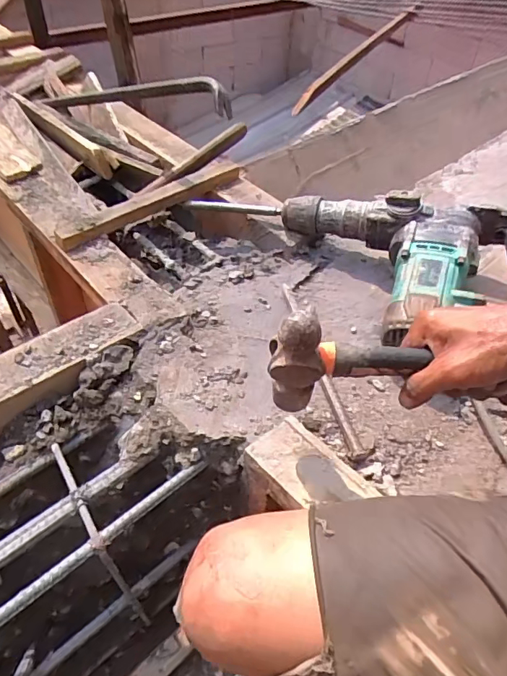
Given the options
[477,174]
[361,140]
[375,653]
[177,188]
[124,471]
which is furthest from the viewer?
[361,140]

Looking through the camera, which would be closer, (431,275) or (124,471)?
(124,471)

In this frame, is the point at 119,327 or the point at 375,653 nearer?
the point at 375,653

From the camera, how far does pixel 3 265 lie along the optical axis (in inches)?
47.07

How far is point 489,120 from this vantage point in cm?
138.3

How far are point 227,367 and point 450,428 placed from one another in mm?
265

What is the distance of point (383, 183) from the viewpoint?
4.002ft

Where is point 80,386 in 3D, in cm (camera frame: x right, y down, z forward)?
(-19.9, 5.6, 55.5)

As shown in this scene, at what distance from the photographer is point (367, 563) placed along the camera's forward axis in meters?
0.343

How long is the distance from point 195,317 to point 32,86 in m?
0.735

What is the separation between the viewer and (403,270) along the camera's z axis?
595 mm

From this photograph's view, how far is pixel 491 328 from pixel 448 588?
186mm

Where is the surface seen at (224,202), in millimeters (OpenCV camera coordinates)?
(-47, -216, 772)

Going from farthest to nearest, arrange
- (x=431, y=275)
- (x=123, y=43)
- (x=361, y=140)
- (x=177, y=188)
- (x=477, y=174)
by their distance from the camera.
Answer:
(x=123, y=43) > (x=361, y=140) > (x=477, y=174) > (x=177, y=188) > (x=431, y=275)

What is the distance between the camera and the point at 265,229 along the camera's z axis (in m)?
0.753

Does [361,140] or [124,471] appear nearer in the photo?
[124,471]

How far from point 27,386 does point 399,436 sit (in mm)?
414

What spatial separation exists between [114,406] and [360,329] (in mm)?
325

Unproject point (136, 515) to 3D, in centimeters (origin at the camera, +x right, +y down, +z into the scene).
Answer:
(-11.8, 18.0, 49.1)

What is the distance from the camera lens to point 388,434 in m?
0.534

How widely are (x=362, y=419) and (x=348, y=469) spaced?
7.1 centimetres

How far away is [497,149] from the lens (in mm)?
974

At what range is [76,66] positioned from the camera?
41.43 inches
